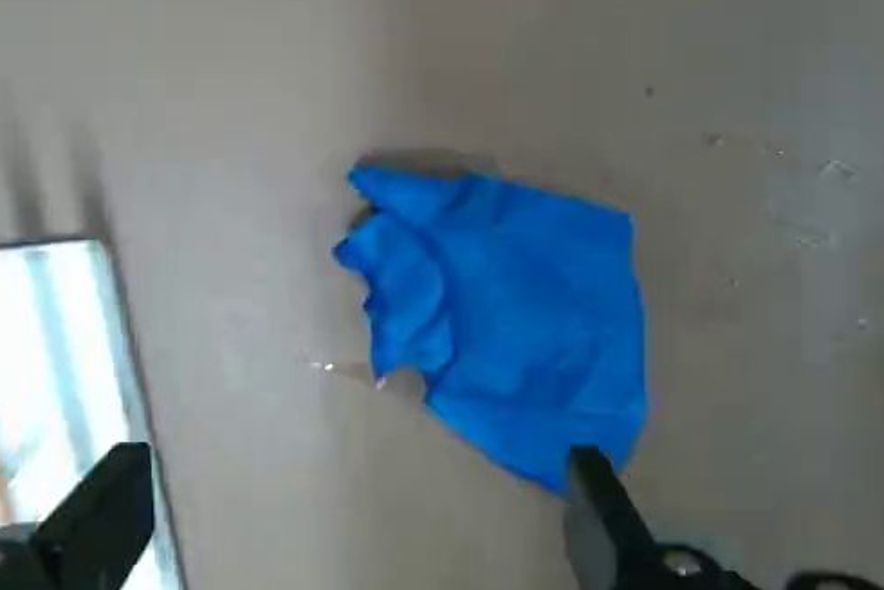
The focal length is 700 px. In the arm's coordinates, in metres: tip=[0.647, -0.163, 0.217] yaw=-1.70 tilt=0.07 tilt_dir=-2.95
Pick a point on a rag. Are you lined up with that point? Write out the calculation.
Rag: pixel (516, 320)
Going straight down, the gripper lands at: (381, 254)
Error right in the image ≈ 0.068 m
Error up in the image ≈ -0.034 m
Image right, in the arm's axes = (cos(yaw), sin(yaw)) = (cos(-1.70), sin(-1.70)) = (-0.129, -0.992)
Image up, in the arm's axes = (-sin(yaw), cos(yaw)) = (0.992, -0.129)
Move = error right * image right + error up * image up = 0.068 * (-0.129, -0.992) + (-0.034) * (0.992, -0.129) = (-0.043, -0.063) m
New position = tip + move = (0.647, -0.163) + (-0.043, -0.063) = (0.604, -0.226) m
Distance to move = sqrt((-0.043)^2 + (-0.063)^2) = 0.076 m
Lined up (within 0.02 m)? 0.076 >= 0.02, so no
